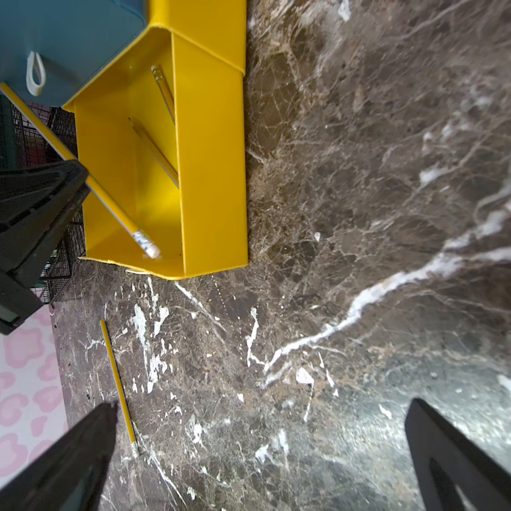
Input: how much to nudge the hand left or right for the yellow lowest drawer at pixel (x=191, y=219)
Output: Left by 4.0 cm
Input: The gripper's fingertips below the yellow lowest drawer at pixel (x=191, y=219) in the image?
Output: Yes
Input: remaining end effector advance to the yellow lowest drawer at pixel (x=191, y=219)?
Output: 10.4 cm
